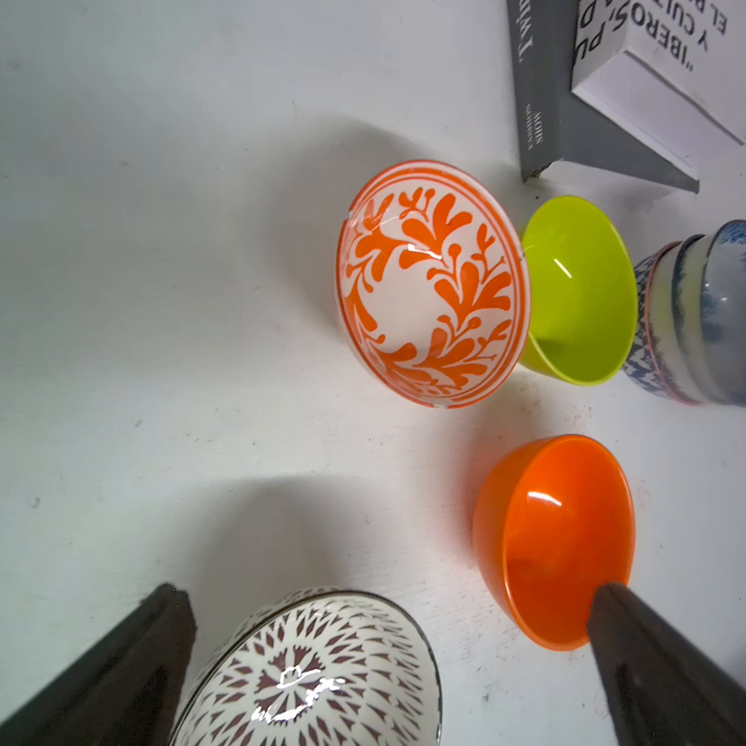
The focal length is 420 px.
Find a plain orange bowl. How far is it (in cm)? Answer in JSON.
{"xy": [552, 526], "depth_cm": 28.4}
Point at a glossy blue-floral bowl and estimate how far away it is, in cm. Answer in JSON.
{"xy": [730, 291], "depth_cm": 32.1}
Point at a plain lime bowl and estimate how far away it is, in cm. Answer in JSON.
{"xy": [577, 255], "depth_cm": 29.6}
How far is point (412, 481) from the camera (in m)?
0.26
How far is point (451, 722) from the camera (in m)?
0.26
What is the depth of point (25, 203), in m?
0.18
